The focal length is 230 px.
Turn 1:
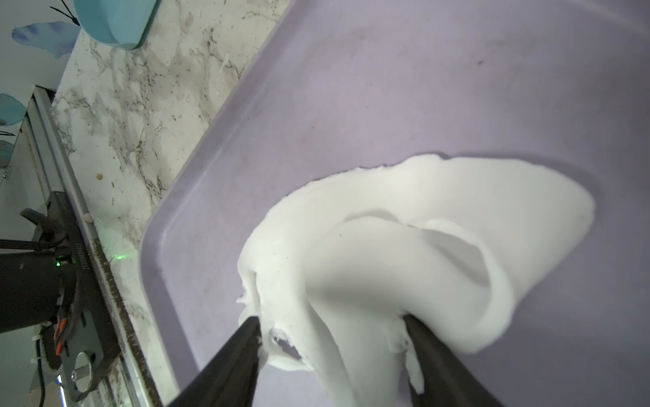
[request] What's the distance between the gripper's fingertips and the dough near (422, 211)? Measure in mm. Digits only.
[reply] 62
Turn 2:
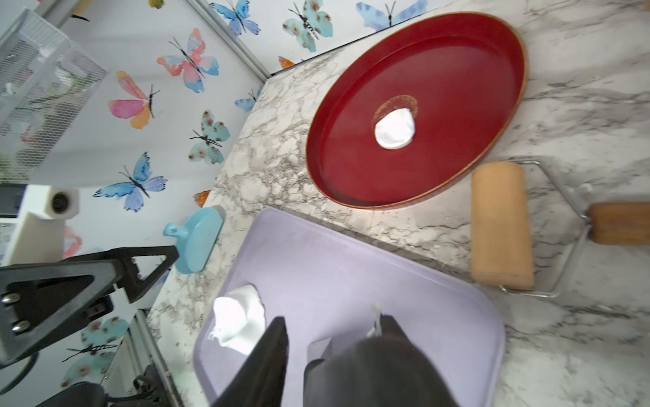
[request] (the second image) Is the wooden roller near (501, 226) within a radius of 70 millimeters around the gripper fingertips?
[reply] No
